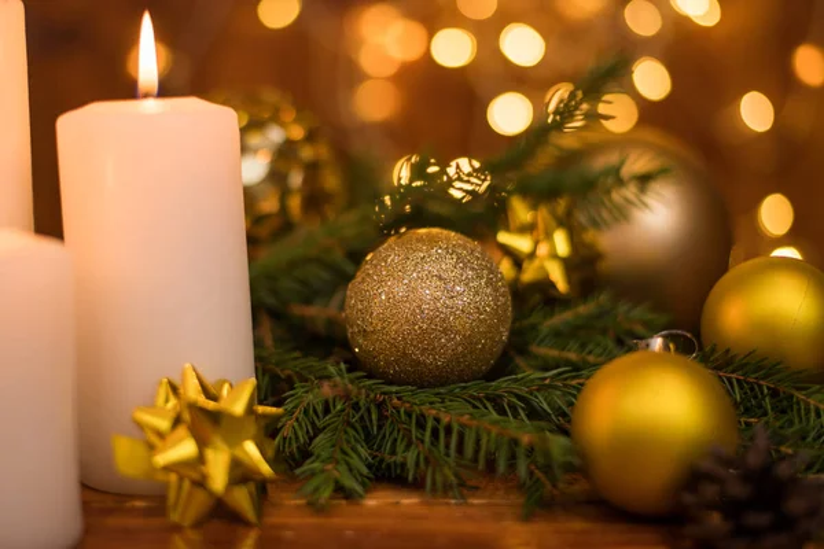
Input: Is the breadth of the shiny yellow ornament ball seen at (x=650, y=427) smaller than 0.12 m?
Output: Yes.
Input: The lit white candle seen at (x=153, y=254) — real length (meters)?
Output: 0.16 m.
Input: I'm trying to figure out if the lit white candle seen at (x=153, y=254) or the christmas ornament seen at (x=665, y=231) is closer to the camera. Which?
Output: The lit white candle.
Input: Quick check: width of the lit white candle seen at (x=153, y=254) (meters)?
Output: 0.06 m.
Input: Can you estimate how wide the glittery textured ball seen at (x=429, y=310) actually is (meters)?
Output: 0.06 m.
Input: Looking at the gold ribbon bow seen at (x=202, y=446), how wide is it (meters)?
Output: 0.05 m.
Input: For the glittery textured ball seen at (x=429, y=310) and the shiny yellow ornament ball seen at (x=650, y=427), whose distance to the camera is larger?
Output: The glittery textured ball.
